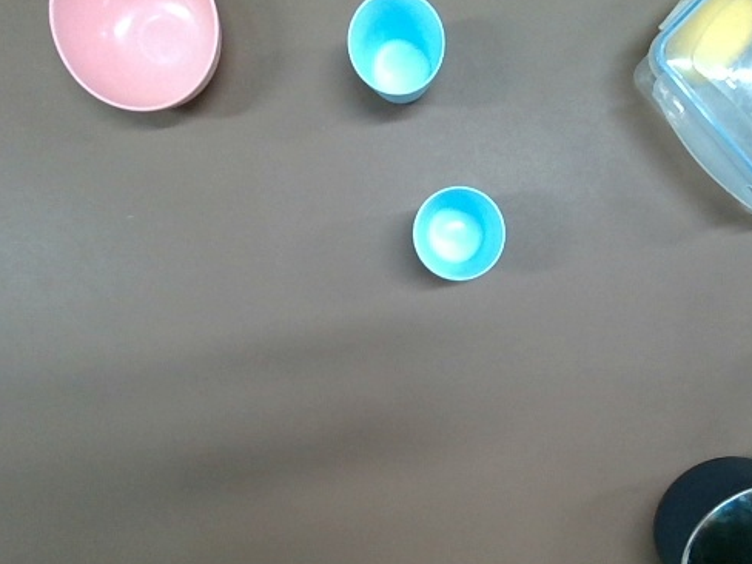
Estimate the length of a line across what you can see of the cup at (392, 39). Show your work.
True size ≈ 8.1 cm
Opposite edges: (355, 15), (437, 70)
Apparent size = sqrt((437 - 355)^2 + (70 - 15)^2) = 99 px
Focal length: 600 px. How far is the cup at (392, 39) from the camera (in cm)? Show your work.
Distance from the camera = focal length * true size / apparent size = 600 * 8.1 / 99 = 49.1 cm
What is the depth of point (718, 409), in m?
0.62
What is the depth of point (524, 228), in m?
0.58
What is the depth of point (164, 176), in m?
0.56
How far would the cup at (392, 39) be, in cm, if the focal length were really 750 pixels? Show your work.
Distance from the camera = focal length * true size / apparent size = 750 * 8.1 / 99 = 61.4 cm
